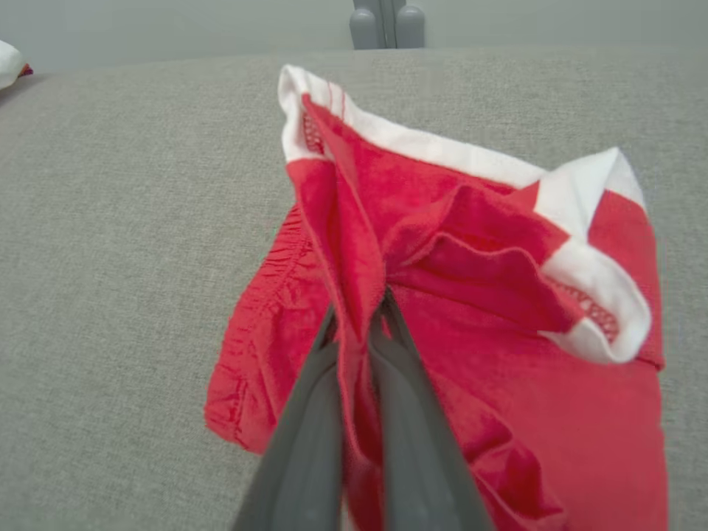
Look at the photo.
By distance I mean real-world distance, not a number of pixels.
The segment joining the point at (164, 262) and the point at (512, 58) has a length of 271 mm.
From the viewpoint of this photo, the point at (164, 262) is 213 mm away.
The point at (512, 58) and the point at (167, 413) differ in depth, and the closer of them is the point at (167, 413).
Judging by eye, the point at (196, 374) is 181 mm from the camera.
